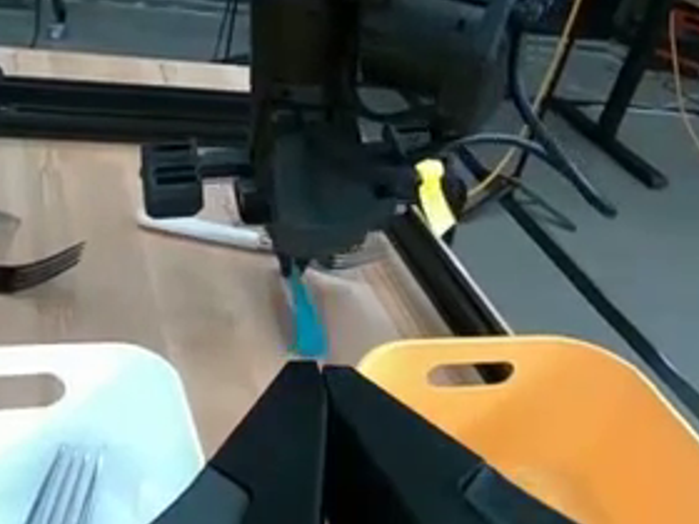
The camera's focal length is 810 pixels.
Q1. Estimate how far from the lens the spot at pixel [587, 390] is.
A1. 15.9 inches

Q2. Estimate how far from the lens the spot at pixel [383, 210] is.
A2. 16.5 inches

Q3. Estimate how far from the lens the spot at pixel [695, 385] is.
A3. 84.8 inches

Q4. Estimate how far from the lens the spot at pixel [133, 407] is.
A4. 12.5 inches

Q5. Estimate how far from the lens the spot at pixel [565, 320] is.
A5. 89.0 inches

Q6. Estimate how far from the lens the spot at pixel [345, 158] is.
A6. 16.4 inches

